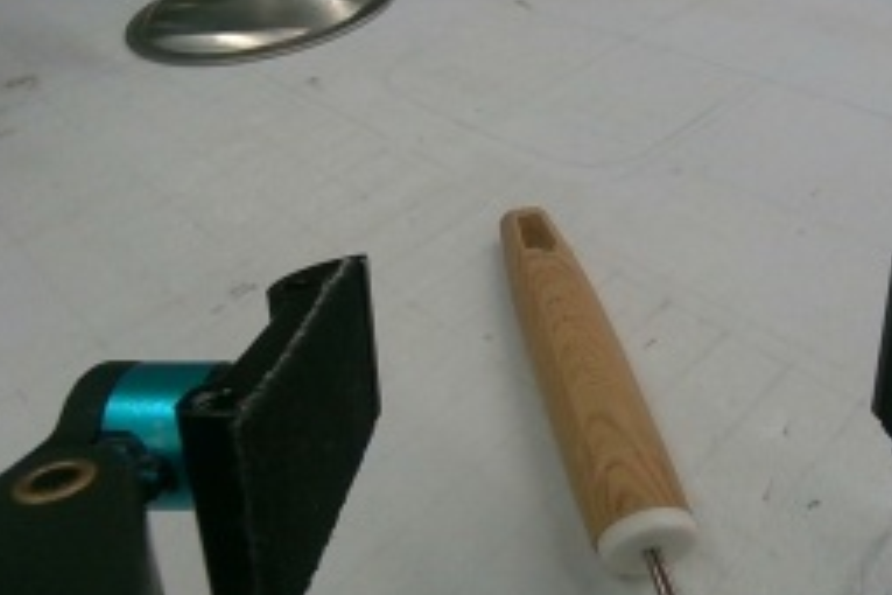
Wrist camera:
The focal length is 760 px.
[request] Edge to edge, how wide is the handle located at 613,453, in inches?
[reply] 0.8 inches
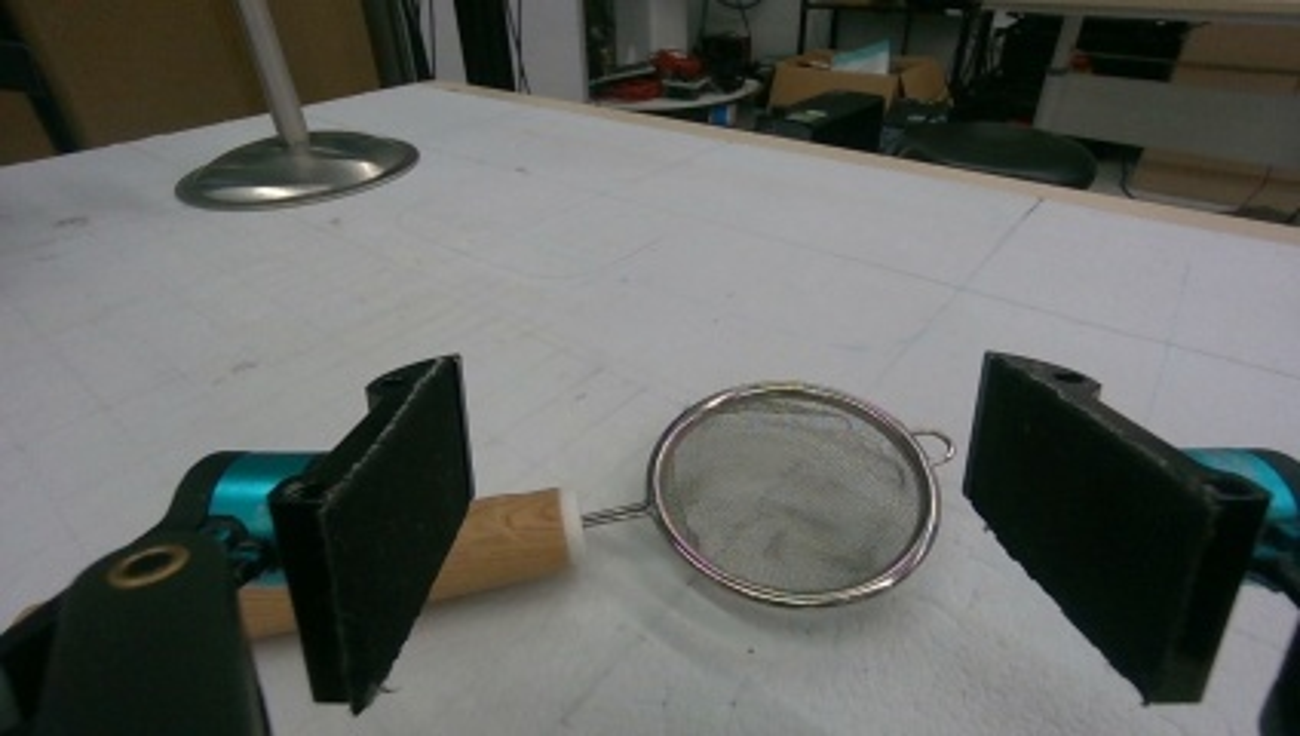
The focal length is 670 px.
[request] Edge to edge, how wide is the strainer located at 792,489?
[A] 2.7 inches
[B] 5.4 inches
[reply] [A]
